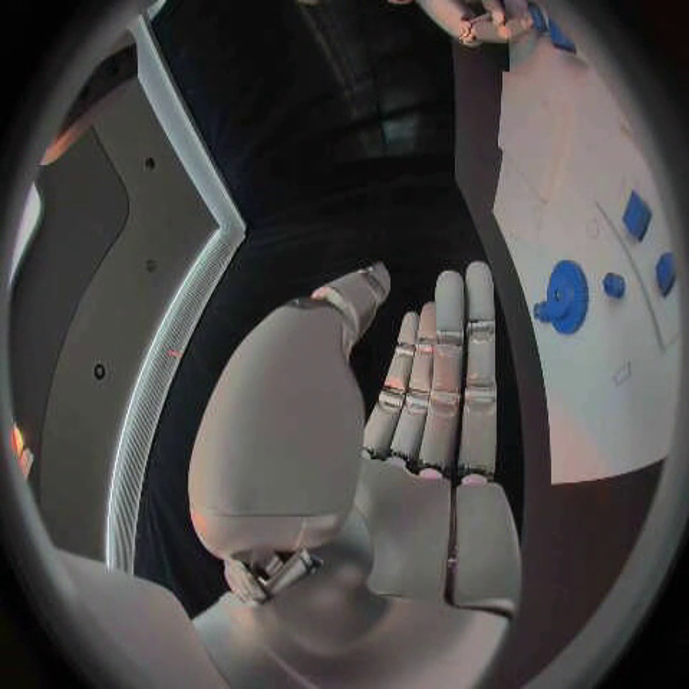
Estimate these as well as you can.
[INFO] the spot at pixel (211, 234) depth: 1.31 m
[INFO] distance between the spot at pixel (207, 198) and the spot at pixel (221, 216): 0.22 m
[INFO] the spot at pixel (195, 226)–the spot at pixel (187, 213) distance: 0.14 m
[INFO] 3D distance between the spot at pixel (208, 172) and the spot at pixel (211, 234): 0.57 m
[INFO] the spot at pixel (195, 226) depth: 1.23 m
